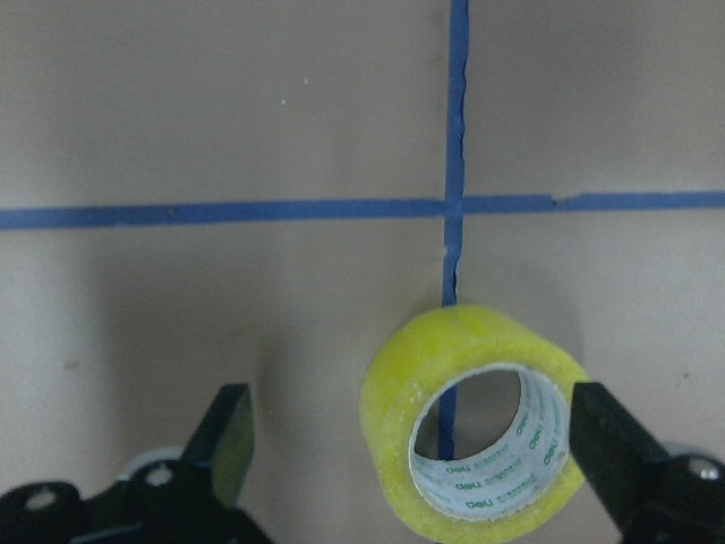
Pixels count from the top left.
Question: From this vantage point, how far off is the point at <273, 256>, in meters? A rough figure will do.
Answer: About 0.26 m from the camera.

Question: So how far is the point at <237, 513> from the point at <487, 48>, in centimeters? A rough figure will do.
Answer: Straight line: 24 cm.

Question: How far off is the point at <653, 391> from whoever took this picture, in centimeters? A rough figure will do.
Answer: I'd say 32 cm.

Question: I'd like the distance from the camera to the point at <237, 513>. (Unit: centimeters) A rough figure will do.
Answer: Its depth is about 9 cm.

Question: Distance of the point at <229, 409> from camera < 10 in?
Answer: yes

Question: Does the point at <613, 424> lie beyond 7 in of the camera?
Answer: no

